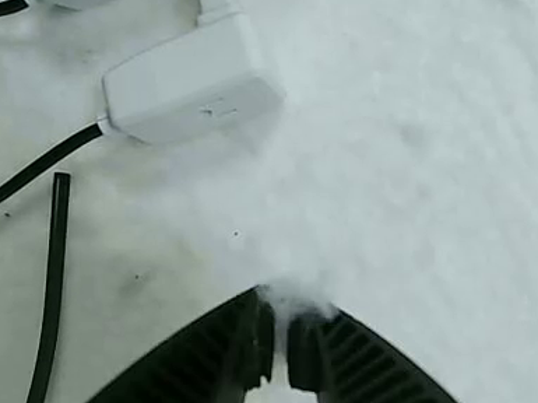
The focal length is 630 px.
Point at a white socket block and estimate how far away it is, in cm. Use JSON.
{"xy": [208, 80], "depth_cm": 18.0}
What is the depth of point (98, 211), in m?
0.210
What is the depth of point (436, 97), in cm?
19.4
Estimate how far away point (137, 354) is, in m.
0.206
